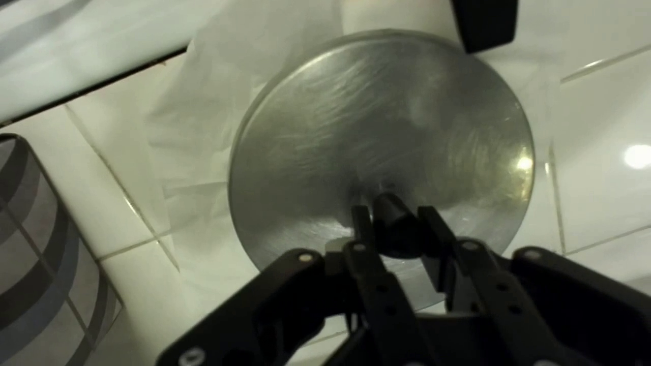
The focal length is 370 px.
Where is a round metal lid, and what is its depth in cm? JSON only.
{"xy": [376, 112], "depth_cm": 16.4}
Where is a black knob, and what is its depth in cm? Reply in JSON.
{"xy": [397, 232], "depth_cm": 15.2}
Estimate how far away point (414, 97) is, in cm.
16.3
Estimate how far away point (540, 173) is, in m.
0.212
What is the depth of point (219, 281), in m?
0.227
